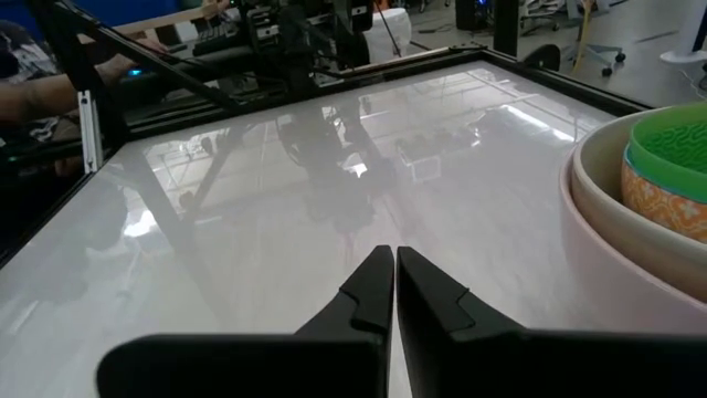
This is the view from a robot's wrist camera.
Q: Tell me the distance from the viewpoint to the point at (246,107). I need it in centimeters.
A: 64.7 cm
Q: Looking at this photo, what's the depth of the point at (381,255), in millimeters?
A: 98 mm
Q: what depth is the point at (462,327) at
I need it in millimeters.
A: 60 mm
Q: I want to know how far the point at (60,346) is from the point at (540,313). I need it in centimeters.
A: 32.4 cm
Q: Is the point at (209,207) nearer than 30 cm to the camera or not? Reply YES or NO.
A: NO
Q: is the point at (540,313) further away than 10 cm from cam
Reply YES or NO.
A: YES
